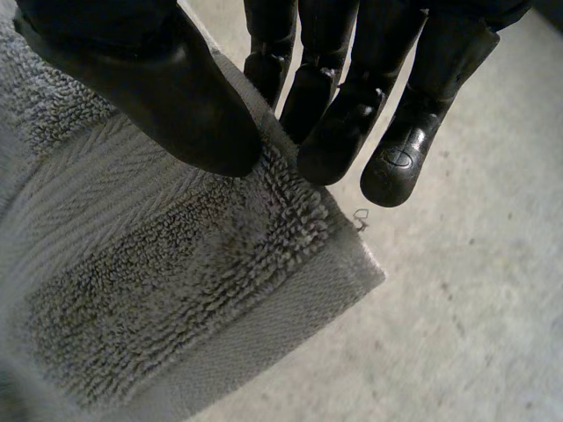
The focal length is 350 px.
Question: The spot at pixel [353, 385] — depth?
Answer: approximately 0.575 metres

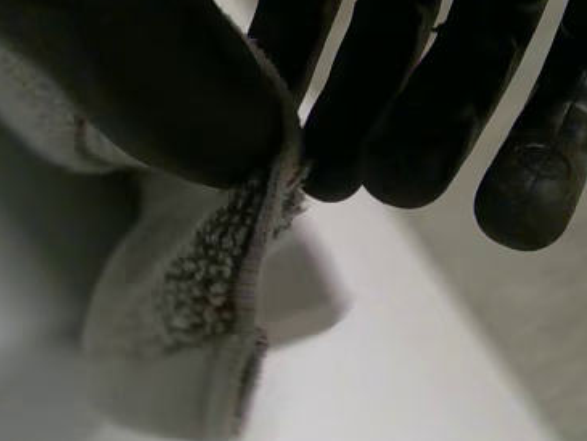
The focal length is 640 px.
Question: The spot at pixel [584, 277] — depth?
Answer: approximately 0.644 metres

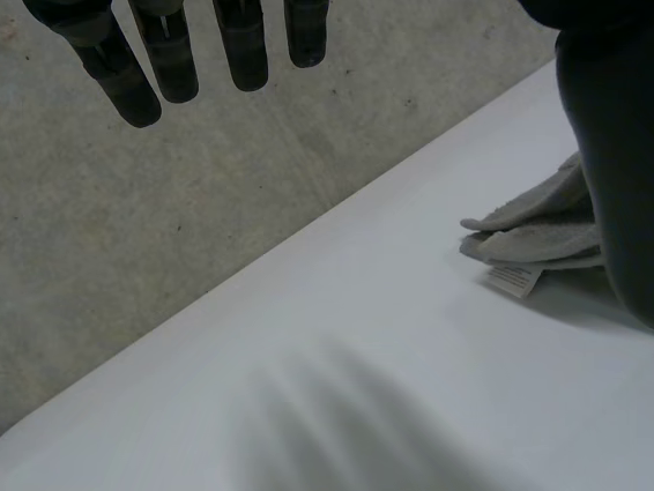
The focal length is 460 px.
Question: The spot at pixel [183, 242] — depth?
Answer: approximately 0.638 metres

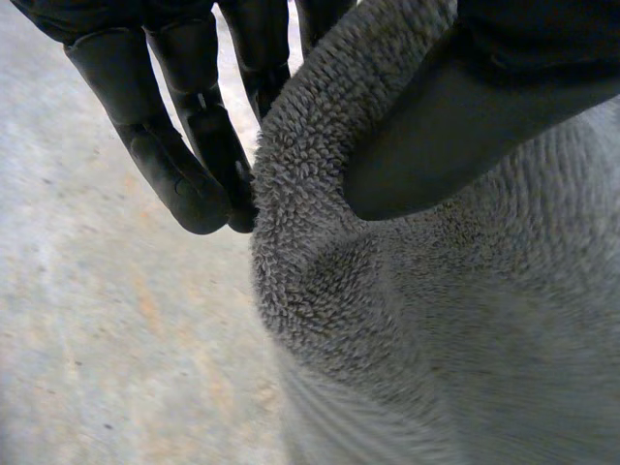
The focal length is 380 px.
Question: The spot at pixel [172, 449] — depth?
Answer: approximately 0.472 metres

